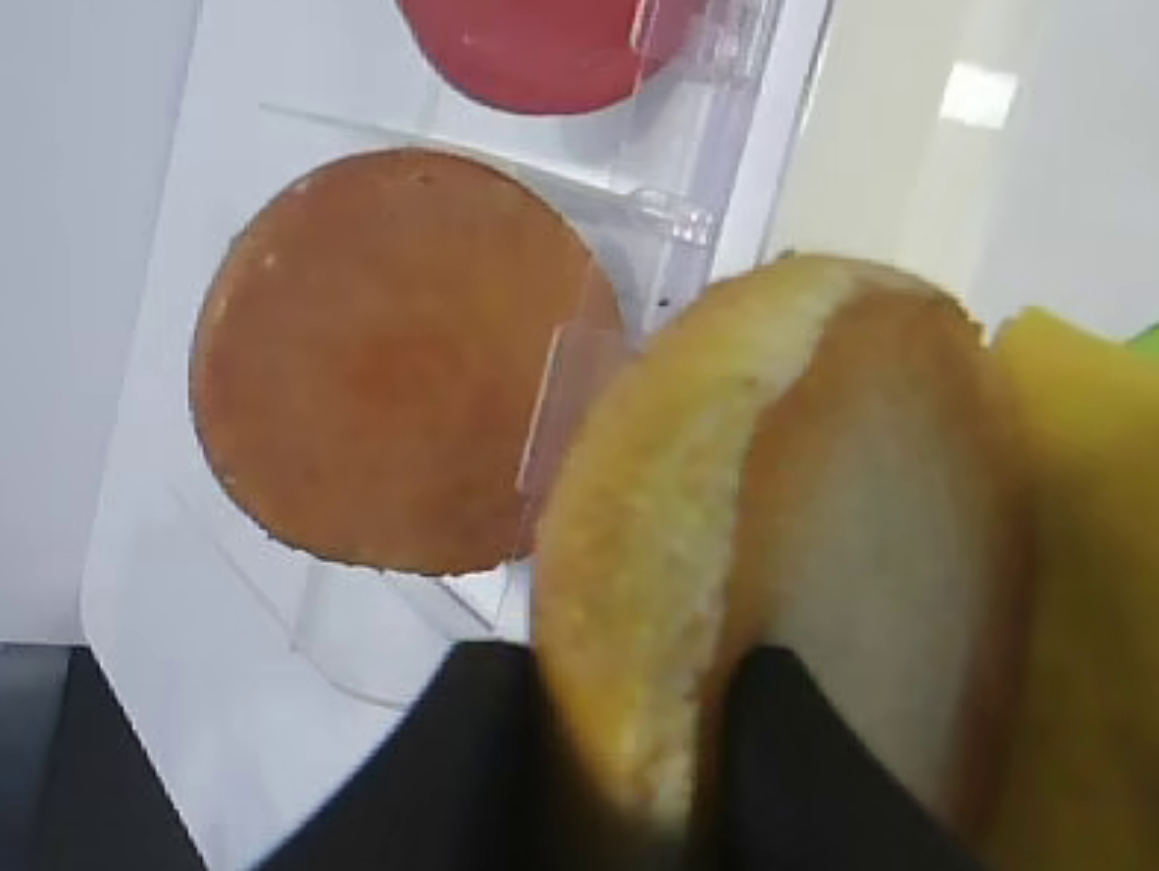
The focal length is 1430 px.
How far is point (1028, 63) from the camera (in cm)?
24.5
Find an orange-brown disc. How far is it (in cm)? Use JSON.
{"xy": [389, 301], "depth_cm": 29.3}
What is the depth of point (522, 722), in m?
0.11
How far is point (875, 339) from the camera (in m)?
0.13
